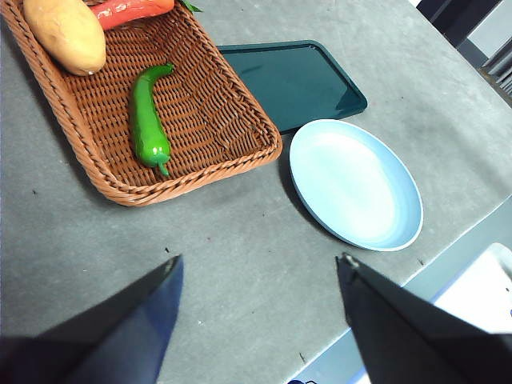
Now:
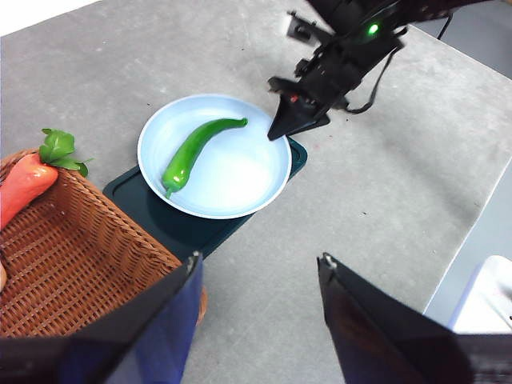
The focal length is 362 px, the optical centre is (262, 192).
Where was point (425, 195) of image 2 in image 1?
[453, 177]
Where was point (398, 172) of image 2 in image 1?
[435, 151]
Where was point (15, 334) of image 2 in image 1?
[95, 114]
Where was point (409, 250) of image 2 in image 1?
[434, 208]
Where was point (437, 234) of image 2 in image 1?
[458, 207]
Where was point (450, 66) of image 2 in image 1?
[488, 100]
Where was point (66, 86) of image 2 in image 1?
out of view
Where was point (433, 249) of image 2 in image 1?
[453, 216]
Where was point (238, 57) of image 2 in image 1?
[322, 13]
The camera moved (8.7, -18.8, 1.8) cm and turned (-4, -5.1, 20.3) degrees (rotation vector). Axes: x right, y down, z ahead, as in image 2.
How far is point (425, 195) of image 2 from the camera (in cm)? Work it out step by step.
Match in image 1: (453, 177)
Lens distortion: small
With the camera's turn undone = (453, 177) rotated by (4, 5.1, -20.3) degrees = (475, 75)
Shift in y = 75 - 195 = -120 px
Pixels from centre = 75 - 192 = -117 px
Depth = (focal length · move down - pixels from centre · move ahead) / shift = (362 · (-18.8) - (-117) · 1.8) / (-120) = (-6805.6 - (-210.6)) / (-120) = -6595 / (-120) = 55.0 cm
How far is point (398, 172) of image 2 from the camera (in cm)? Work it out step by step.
Match in image 1: (435, 151)
Lens distortion: small
With the camera's turn undone = (435, 151) rotated by (4, 5.1, -20.3) degrees = (447, 56)
Shift in y = 56 - 172 = -116 px
Pixels from centre = 56 - 192 = -136 px
Depth = (focal length · move down - pixels from centre · move ahead) / shift = (362 · (-18.8) - (-136) · 1.8) / (-116) = (-6805.6 - (-244.8)) / (-116) = -6560.8 / (-116) = 56.6 cm
